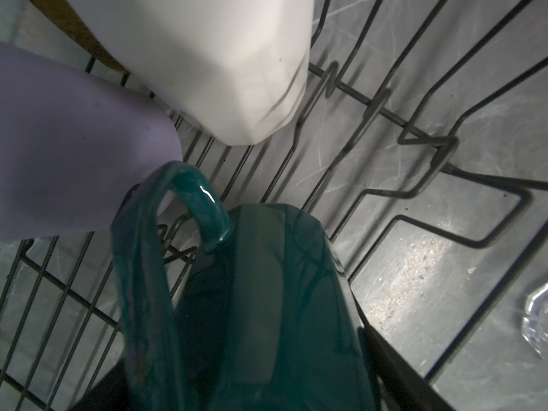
Is pixel (383, 252) nearer to the camera than pixel (183, 195), or the other way round? pixel (183, 195)
Between pixel (529, 343) and pixel (181, 351), what's closest to the camera? pixel (181, 351)
pixel (445, 218) further than 7cm from cam Yep.
Tell me the distance from the camera to pixel (408, 232). Use cm. 17.1
how far away is pixel (503, 37) from the camera in this shot
Use cm. 15.4
Length of the straight line joining pixel (181, 351) and pixel (445, 218) (cm)? 18.4
How much is the distance from pixel (183, 195) to pixel (503, 37) (cm)? 21.6
